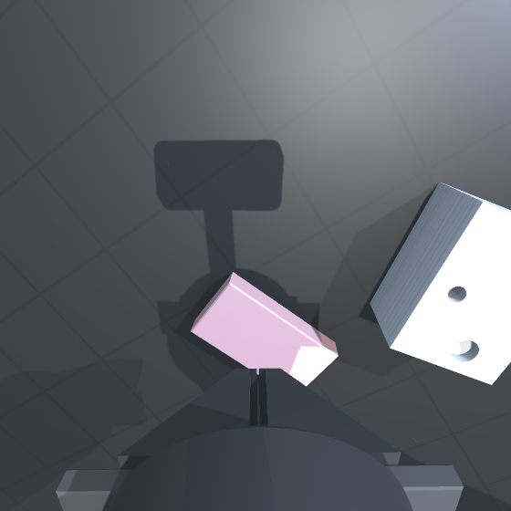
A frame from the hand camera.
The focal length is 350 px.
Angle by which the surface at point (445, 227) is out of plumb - 0 degrees
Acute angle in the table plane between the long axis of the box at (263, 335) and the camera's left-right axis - 36 degrees
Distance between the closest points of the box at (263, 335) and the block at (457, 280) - 33 mm
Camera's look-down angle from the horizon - 68 degrees
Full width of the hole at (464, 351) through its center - 12 mm
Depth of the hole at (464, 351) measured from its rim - 6 mm
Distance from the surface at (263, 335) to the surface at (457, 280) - 103 mm
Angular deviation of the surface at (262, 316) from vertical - 90 degrees
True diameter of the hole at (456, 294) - 8 mm
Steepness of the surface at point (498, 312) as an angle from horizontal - 0 degrees
